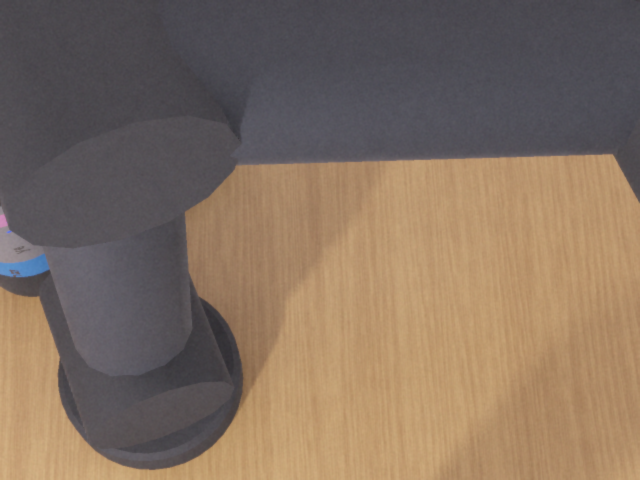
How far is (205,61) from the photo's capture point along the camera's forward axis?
1.499 feet

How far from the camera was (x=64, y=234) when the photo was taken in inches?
19.01

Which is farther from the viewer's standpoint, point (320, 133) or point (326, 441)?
point (326, 441)

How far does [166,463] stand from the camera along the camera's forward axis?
2.663 feet

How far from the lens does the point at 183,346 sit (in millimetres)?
721

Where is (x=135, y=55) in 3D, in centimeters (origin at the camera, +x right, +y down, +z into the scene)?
(-6.4, -6.4, 44.2)

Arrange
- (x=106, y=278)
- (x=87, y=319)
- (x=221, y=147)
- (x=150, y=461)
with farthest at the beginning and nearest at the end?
(x=150, y=461), (x=87, y=319), (x=106, y=278), (x=221, y=147)

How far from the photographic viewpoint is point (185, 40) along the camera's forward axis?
457 mm

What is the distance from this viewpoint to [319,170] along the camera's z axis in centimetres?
90.7

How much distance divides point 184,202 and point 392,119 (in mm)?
89

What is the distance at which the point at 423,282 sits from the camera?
2.869 feet

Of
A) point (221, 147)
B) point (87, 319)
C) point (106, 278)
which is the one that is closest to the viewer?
point (221, 147)

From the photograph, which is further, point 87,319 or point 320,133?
point 87,319

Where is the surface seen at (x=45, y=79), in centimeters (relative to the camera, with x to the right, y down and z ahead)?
(-9.4, -5.5, 43.6)

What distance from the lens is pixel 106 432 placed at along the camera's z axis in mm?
734

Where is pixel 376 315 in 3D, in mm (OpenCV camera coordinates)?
(38, 51, 866)

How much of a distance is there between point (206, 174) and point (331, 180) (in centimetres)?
42.2

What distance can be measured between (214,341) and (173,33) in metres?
0.331

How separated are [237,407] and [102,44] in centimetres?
43.4

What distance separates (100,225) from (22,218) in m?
0.038

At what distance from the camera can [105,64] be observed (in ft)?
1.431

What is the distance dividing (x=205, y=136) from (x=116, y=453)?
0.393 meters

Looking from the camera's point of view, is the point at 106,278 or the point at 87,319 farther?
the point at 87,319
